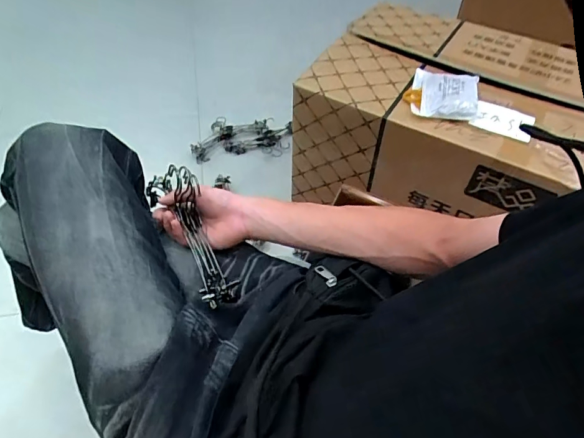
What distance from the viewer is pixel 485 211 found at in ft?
2.83

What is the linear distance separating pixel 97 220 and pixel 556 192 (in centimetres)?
77.4

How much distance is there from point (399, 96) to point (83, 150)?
64.9 cm

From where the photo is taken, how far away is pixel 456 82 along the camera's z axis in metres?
0.88

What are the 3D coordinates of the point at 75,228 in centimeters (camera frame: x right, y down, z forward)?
(-24.6, 1.0, 47.0)

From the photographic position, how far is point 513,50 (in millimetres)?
1033

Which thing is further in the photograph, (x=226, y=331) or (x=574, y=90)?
(x=574, y=90)

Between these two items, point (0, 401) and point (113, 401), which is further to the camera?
point (0, 401)

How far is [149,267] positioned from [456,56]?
89.5 centimetres

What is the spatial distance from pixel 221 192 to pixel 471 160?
0.53 meters

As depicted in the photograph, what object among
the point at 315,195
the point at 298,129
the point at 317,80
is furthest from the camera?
the point at 315,195

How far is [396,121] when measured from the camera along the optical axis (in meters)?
0.84

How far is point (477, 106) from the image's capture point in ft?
2.75

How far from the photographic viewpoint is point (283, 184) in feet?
4.90

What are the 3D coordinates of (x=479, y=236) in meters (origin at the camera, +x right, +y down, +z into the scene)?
(0.201, 0.019, 0.445)

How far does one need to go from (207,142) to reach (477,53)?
85.3cm

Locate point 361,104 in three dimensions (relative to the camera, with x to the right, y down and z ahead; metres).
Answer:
(0.144, -0.239, 0.859)

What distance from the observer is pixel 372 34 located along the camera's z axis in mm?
1049

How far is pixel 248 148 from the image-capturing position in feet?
4.73

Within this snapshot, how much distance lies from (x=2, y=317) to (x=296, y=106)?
922mm

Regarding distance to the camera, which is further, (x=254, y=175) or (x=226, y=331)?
(x=254, y=175)

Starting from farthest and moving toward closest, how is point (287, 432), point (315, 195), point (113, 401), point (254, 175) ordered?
point (254, 175) > point (315, 195) > point (113, 401) > point (287, 432)

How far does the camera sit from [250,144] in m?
1.44
